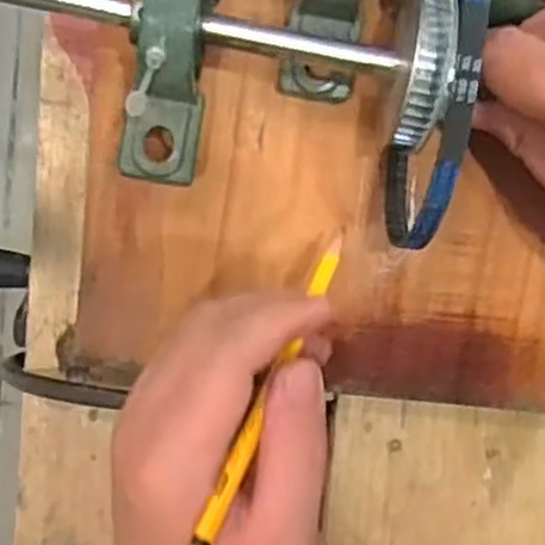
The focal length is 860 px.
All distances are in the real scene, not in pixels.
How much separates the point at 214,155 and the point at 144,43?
80 millimetres

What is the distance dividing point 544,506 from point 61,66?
33.0cm

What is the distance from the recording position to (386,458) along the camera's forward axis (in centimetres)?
43.7

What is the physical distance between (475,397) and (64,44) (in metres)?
0.26

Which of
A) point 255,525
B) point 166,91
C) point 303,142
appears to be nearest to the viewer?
point 255,525

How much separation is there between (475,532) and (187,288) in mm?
196

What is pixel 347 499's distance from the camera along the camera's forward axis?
17.26 inches

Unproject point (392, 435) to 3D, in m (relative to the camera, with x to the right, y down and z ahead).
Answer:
(0.061, 0.083, 0.437)

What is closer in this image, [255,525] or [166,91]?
[255,525]

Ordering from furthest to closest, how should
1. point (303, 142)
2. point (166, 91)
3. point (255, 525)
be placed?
point (303, 142) → point (166, 91) → point (255, 525)

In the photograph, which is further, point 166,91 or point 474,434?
point 474,434

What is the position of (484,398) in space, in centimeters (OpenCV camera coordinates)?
(10.2, 6.1, 41.0)

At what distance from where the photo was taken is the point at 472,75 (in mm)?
308

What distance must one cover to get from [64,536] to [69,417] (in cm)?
6.2

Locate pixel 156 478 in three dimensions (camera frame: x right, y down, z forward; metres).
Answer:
(-0.040, 0.072, 0.298)

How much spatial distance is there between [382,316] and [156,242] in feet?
0.36

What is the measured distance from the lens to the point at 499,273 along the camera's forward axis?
40.3 centimetres

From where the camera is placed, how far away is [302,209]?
1.314 feet

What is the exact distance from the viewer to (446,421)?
17.18 inches

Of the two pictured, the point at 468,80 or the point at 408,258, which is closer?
the point at 468,80

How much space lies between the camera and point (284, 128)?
0.40 metres

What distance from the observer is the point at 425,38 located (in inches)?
13.09

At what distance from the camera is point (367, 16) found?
1.287 ft
